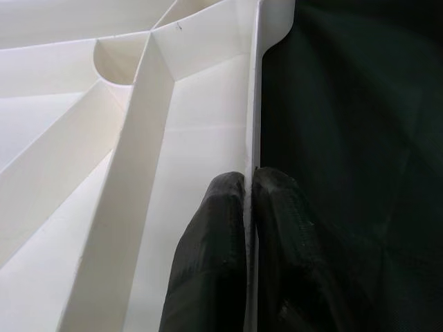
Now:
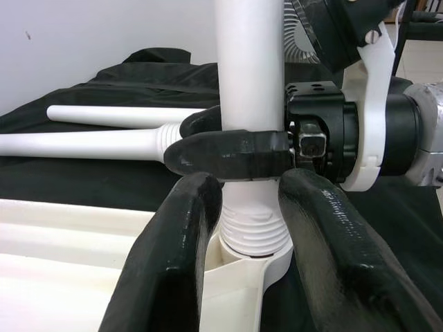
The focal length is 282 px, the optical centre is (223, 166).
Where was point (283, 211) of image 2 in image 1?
on the gripper
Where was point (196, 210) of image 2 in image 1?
on the gripper
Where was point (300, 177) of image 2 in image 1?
on the gripper
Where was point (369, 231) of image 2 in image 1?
on the gripper
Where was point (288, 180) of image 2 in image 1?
on the gripper
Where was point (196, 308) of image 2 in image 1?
on the gripper
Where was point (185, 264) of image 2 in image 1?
on the gripper
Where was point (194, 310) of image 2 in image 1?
on the gripper
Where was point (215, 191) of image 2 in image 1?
on the gripper
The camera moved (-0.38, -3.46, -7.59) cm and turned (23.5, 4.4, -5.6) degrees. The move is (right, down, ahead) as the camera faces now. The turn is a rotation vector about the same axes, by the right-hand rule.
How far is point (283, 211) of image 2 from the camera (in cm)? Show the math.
Same point in image 1: it moves with the camera, so can't triangulate
Depth by eye ≈ 9.8 cm
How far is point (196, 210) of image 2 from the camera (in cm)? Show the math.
Same point in image 1: it moves with the camera, so can't triangulate
Depth by eye ≈ 7.2 cm
